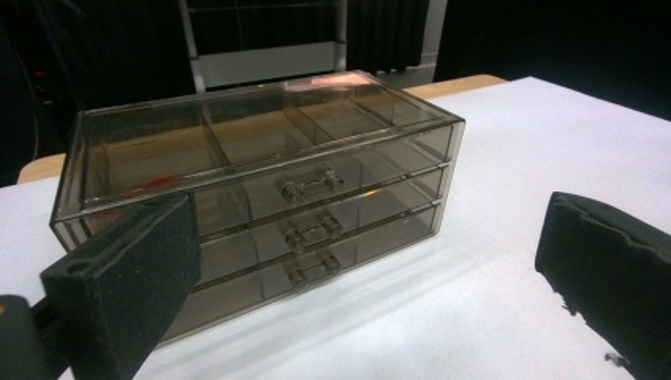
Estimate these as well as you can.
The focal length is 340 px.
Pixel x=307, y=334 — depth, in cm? Approximately 21.5cm.
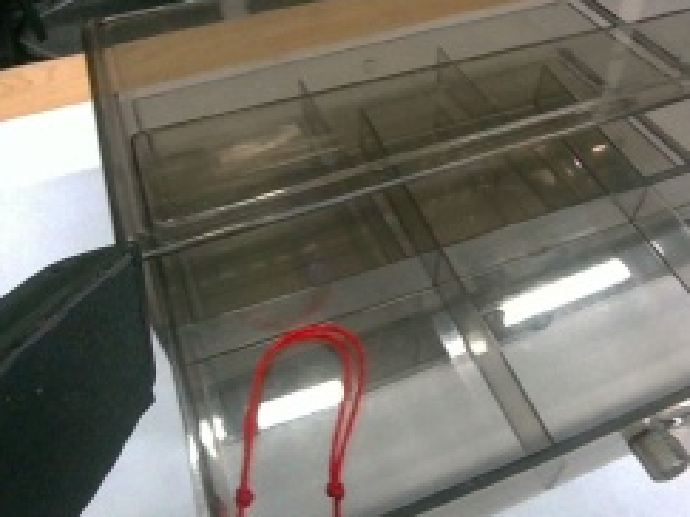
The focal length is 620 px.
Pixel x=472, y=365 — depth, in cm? Approximately 24.7cm.
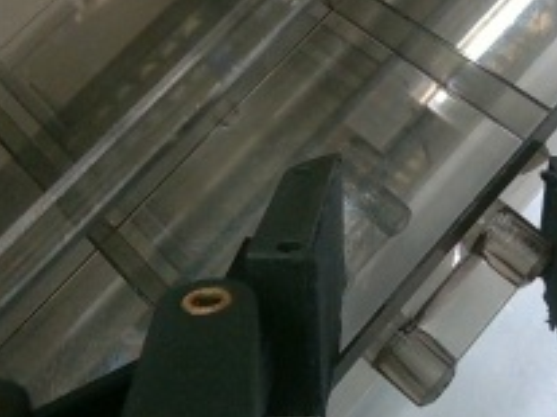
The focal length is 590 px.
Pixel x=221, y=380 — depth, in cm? Approximately 6.1cm.
